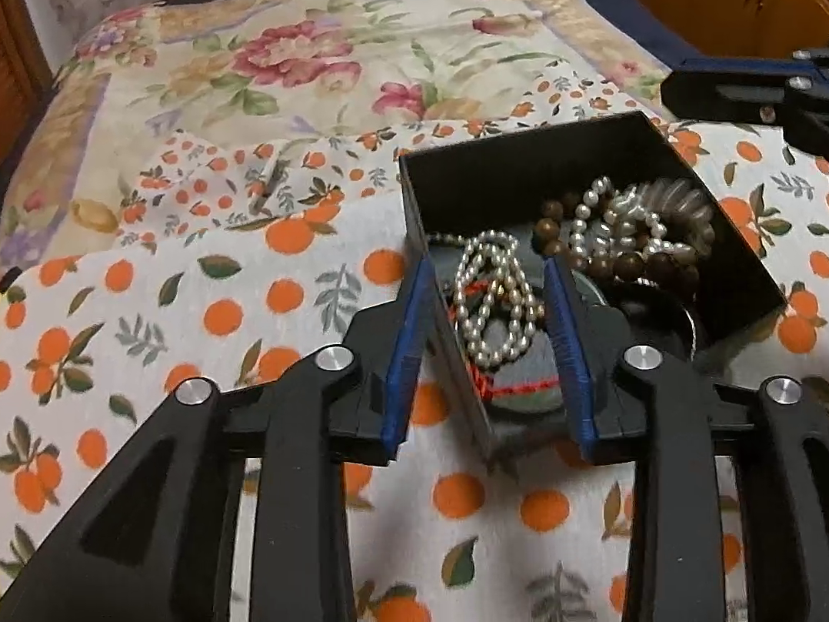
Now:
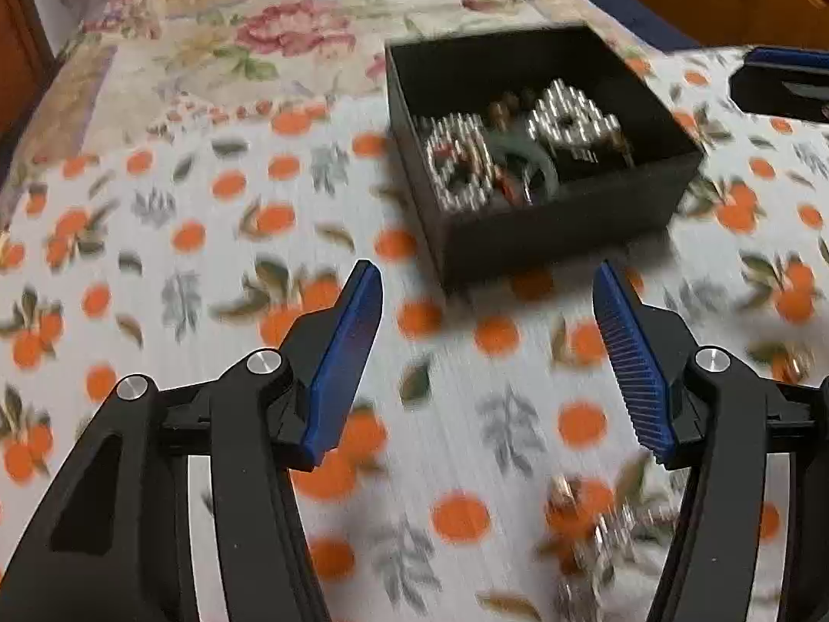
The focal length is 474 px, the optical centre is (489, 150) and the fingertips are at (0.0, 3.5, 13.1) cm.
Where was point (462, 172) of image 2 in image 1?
[500, 313]
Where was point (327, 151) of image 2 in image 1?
[335, 275]
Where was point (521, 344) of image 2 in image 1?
[571, 517]
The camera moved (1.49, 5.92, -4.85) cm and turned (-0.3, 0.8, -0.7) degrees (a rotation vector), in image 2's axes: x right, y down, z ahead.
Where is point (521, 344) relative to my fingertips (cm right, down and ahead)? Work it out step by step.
Same point in image 1: (571, 517)
Lens distortion: too large to triangulate
Depth ≈ 19.2 cm
Right of the camera ≈ 1.4 cm
Down from the camera ≈ 8.4 cm
Offset = (right, down, depth) - fingertips = (1.4, 8.4, 19.2) - (0.0, 3.5, 13.1) = (1.4, 4.9, 6.1) cm
Between the fingers? no
